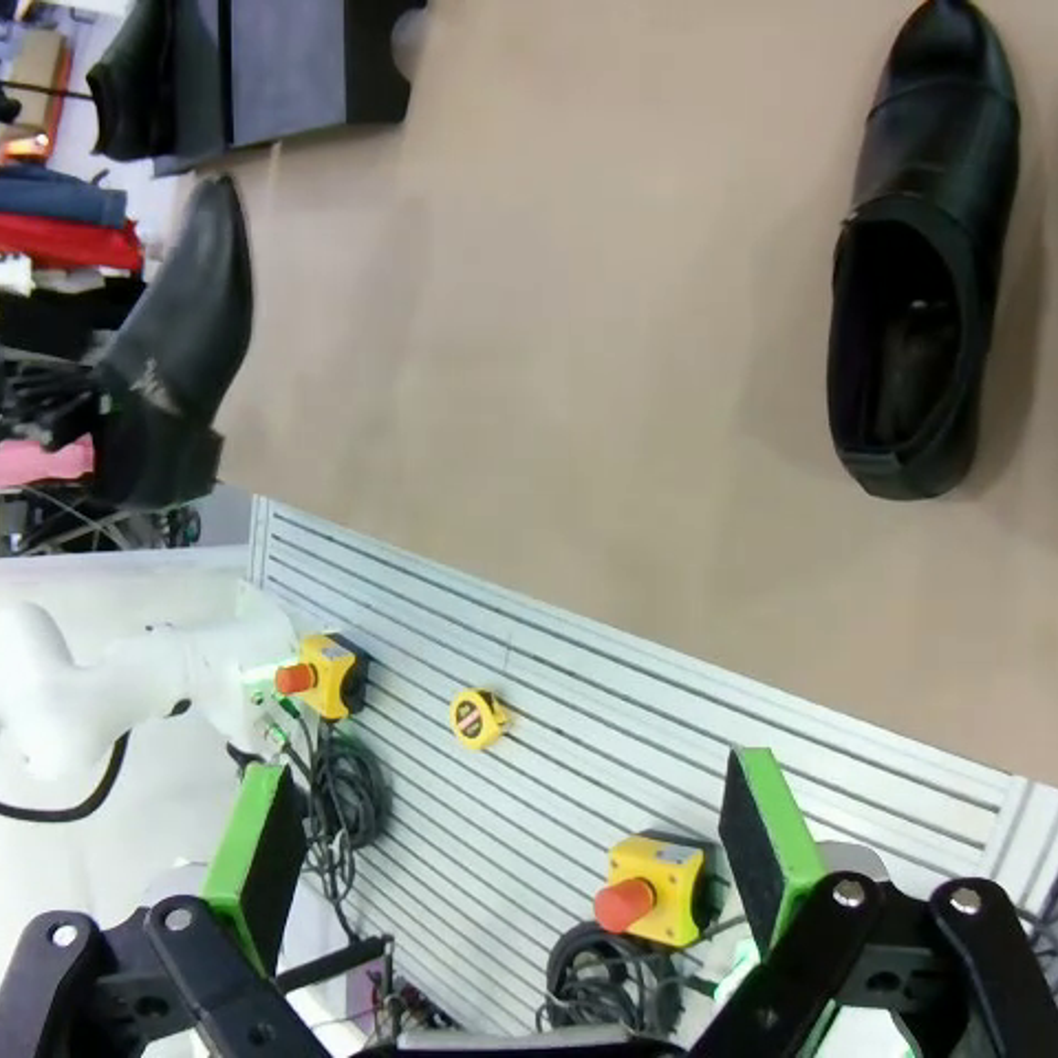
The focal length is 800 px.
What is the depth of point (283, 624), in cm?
104.1
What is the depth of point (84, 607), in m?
1.875
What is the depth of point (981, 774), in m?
0.474
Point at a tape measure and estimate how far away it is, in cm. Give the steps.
Location: (477, 715)
Edge pixels: (460, 692), (493, 742)
Span in pixels = sqrt((493 - 460)^2 + (742 - 692)^2) = 60 px
Physical span: about 6.2 cm
Depth = focal length * physical span / span in pixels = 800 * 6.2 / 60 = 82.7 cm
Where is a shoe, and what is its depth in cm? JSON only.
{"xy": [935, 175], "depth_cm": 28.7}
